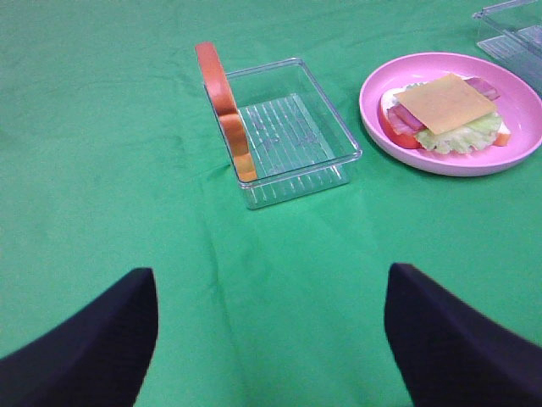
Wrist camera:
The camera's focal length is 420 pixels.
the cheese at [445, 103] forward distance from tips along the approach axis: 39 cm.
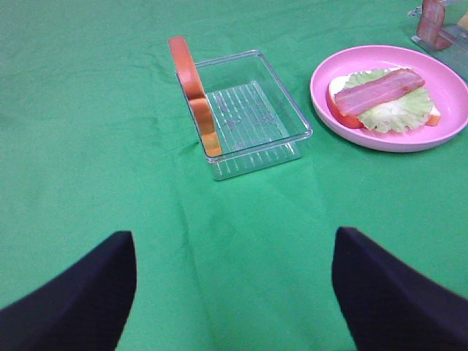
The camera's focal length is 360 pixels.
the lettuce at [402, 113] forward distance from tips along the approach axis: 36 cm.
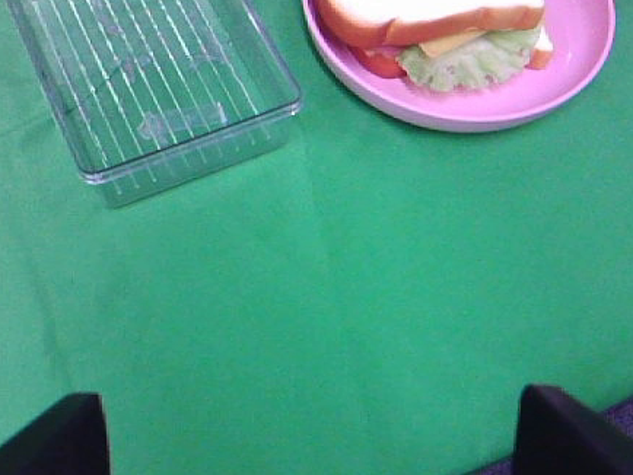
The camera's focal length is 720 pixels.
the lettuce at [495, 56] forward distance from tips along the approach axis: 38 cm.
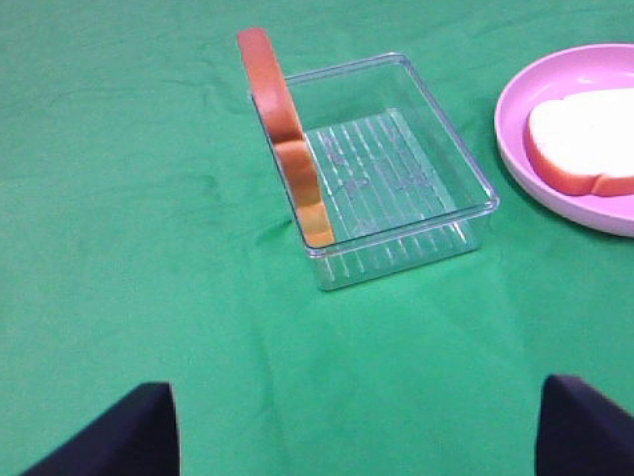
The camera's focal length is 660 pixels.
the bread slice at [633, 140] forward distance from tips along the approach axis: 39 cm.
